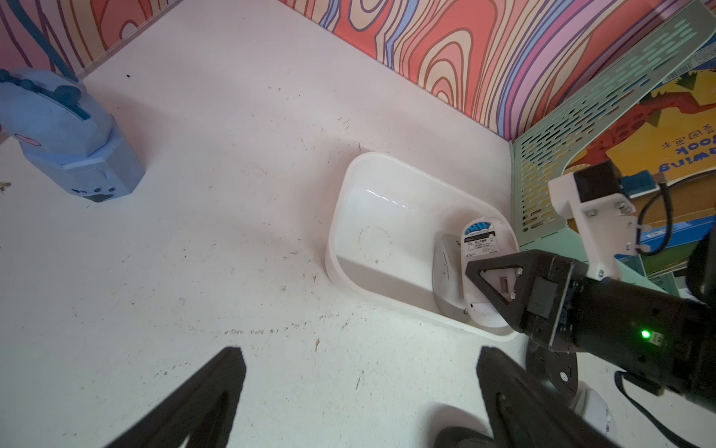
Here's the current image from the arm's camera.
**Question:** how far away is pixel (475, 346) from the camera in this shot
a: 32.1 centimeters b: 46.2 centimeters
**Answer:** a

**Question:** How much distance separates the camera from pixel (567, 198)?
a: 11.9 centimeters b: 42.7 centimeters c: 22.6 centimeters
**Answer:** c

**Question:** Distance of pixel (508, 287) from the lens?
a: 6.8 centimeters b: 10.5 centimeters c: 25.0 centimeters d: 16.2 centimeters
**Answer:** c

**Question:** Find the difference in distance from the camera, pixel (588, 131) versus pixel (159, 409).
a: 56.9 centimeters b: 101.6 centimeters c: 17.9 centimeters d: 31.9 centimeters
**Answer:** d

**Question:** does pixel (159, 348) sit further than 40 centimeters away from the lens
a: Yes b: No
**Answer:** b

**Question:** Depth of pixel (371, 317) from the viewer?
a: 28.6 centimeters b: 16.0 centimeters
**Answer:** a

